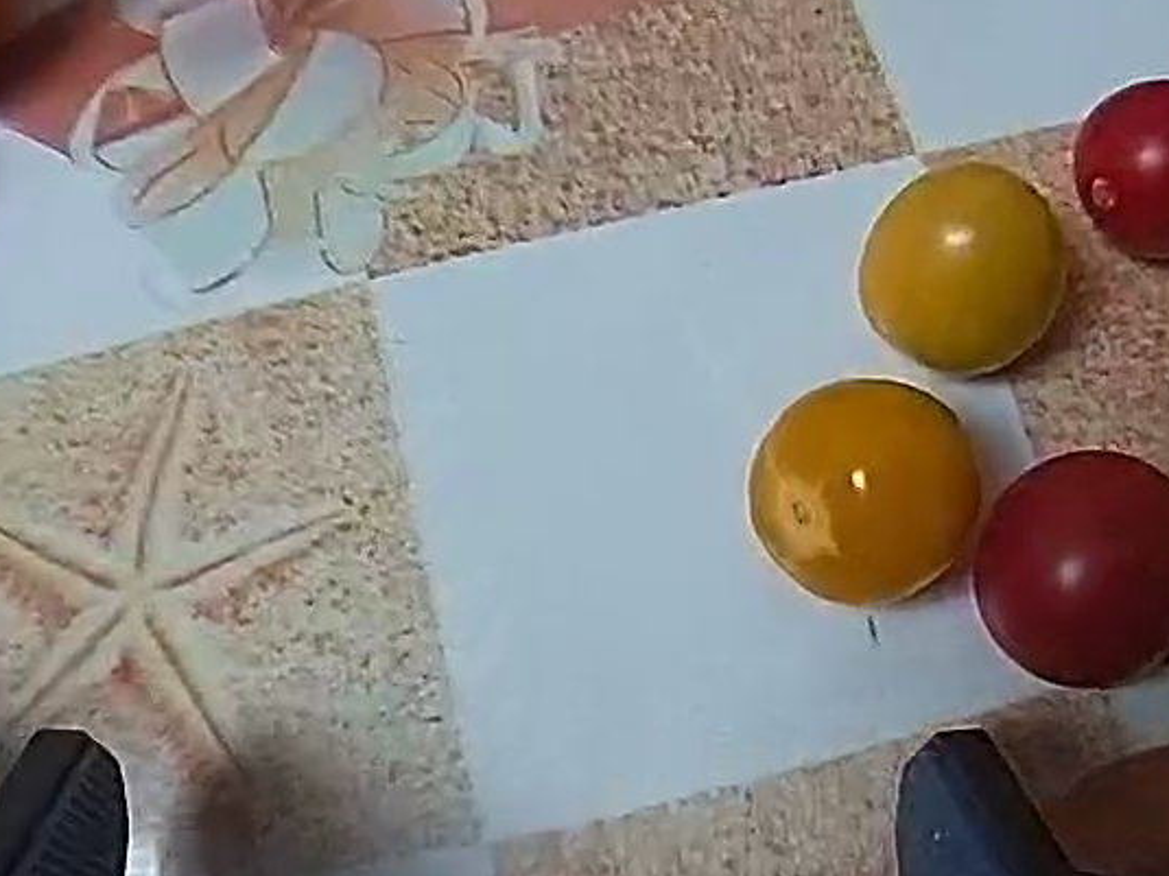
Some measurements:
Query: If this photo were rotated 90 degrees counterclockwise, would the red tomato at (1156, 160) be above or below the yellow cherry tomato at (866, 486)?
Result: Above.
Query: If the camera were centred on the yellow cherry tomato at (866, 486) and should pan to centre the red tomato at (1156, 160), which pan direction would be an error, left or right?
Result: Left.
